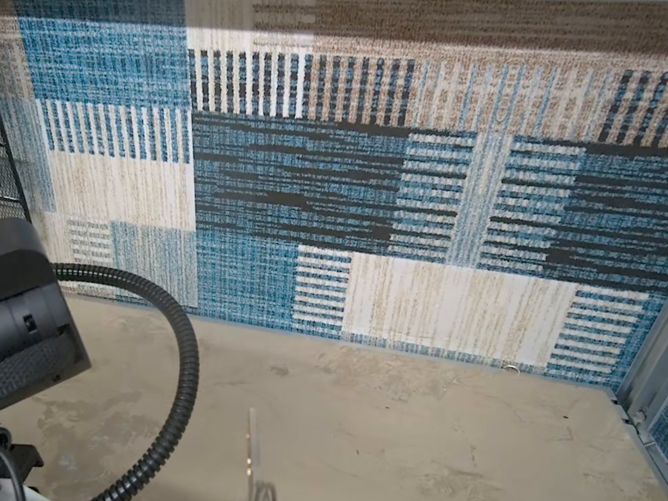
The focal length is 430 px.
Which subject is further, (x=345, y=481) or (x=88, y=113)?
(x=88, y=113)

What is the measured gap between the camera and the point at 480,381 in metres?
0.538

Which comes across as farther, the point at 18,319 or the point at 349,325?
the point at 349,325

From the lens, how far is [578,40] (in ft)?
1.526

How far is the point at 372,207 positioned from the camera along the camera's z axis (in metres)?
0.542

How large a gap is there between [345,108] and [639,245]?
0.342 m

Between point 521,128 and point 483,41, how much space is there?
0.090m

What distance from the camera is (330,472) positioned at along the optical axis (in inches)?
15.38

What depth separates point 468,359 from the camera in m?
0.599

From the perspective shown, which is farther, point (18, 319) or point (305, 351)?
point (305, 351)

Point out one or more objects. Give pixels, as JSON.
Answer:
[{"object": "key", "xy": [253, 450]}]

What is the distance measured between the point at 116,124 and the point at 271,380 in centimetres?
35.6

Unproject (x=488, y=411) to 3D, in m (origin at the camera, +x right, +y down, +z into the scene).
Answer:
(0.163, 0.166, 0.495)

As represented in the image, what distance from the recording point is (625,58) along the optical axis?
46.8cm

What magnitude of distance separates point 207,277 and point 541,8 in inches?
17.83

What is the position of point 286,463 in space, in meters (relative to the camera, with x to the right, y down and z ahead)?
(-0.045, 0.188, 0.391)

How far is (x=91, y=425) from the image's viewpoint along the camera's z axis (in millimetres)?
389

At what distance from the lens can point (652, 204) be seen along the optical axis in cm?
51.3
